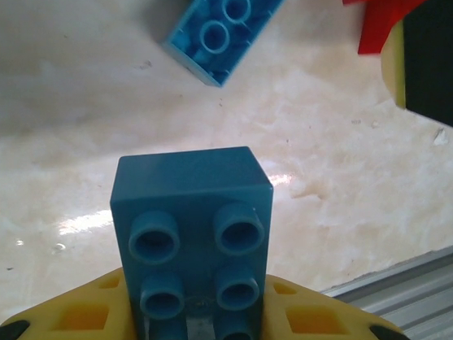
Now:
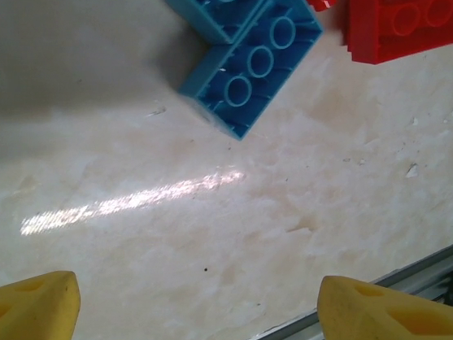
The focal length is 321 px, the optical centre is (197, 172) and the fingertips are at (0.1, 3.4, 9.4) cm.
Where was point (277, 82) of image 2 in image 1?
[257, 27]
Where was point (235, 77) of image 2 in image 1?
[210, 22]
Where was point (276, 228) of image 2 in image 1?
[280, 193]
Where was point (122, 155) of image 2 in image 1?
[111, 109]
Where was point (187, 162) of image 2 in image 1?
[177, 117]
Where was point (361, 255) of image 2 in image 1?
[385, 231]
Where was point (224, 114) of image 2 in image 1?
[203, 62]
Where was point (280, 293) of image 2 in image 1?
[291, 265]
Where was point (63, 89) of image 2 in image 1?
[51, 43]
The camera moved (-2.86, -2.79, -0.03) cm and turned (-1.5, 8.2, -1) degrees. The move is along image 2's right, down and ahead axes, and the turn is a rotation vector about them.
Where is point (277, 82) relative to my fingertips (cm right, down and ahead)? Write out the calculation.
Same point in image 1: (257, 27)
Lens distortion: small
Corrected for the turn = (257, 27) rotated by (1.5, -8.2, 1) degrees = (213, 20)
Parallax in x = 213 − 277 = -64 px
Pixels from centre = 213 − 197 = 16 px
Depth = (focal length × move right − pixels from centre × move ahead) ÷ parallax = (321 × (-2.86) − 16 × (-0.03)) ÷ (-64) = (-918.06 − (-0.48)) ÷ (-64) = -917.58 ÷ (-64) = 14.3 cm
Right of the camera = (x − centre x) × depth ÷ focal length = (277 − 197) × 14.3 ÷ 321 = 3.6 cm
Down from the camera = (y − centre y) × depth ÷ focal length = (82 − 172) × 14.3 ÷ 321 = -4.0 cm
Offset = (right, down, depth) − fingertips = (3.6, -4.0, 14.3) − (0.1, 3.4, 9.4) = (3.5, -7.4, 4.9) cm
Between the fingers? no
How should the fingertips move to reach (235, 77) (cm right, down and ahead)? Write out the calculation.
Same point in image 1: (210, 22)
Lens distortion: small
Corrected for the turn = (210, 22) rotated by (1.5, -8.2, 1) degrees = (167, 11)
Parallax in x = 167 − 235 = -68 px
Pixels from centre = 167 − 197 = -30 px
Depth = (focal length × move right − pixels from centre × move ahead) ÷ parallax = (321 × (-2.86) − (-30) × (-0.03)) ÷ (-68) = (-918.06 − 0.9) ÷ (-68) = -918.96 ÷ (-68) = 13.5 cm
Right of the camera = (x − centre x) × depth ÷ focal length = (235 − 197) × 13.5 ÷ 321 = 1.6 cm
Down from the camera = (y − centre y) × depth ÷ focal length = (77 − 172) × 13.5 ÷ 321 = -4.0 cm
Offset = (right, down, depth) − fingertips = (1.6, -4.0, 13.5) − (0.1, 3.4, 9.4) = (1.5, -7.4, 4.1) cm
Between the fingers? no
